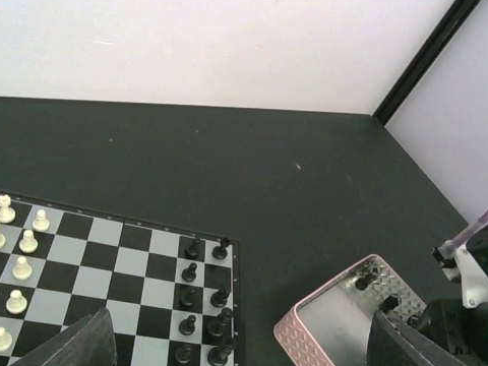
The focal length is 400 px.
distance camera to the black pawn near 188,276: 423 mm
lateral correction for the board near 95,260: left
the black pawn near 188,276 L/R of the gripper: left
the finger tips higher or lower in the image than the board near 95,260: lower
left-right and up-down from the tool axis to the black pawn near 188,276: left: 60 mm, down: 184 mm
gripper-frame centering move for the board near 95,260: left: 152 mm, down: 158 mm
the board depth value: 402 mm
